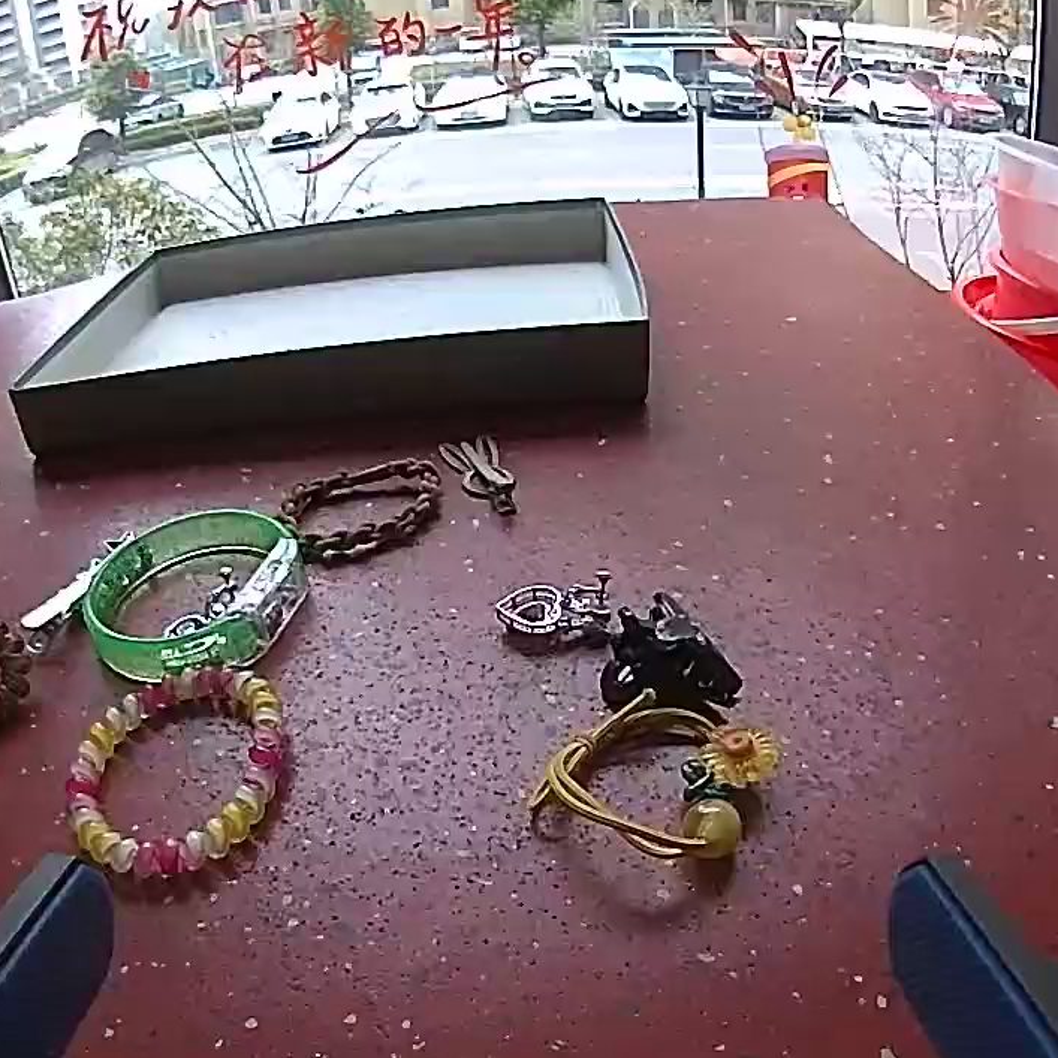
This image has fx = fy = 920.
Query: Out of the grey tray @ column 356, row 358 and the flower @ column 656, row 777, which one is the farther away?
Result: the grey tray
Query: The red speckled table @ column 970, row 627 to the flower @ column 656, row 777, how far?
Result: 115 mm
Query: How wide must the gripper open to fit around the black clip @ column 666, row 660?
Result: 30 mm
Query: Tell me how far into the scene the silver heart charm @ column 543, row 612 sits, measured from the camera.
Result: 274 mm
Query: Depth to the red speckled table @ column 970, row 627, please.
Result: 256 mm
